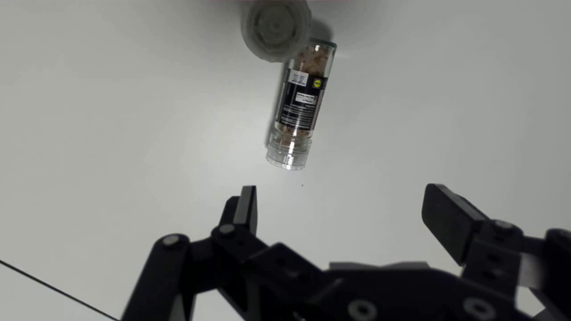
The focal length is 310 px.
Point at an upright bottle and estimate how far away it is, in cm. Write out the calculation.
Position in the image: (276, 29)
Opposite edges: (241, 31), (311, 31)
Apparent span = 311 - 241 = 70 px
Physical span ≈ 4.6 cm
Depth = focal length * physical span / apparent span = 310 * 4.6 / 70 = 20.4 cm
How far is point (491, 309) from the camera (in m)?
0.070
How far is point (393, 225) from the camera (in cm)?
41.6
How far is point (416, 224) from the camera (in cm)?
42.0
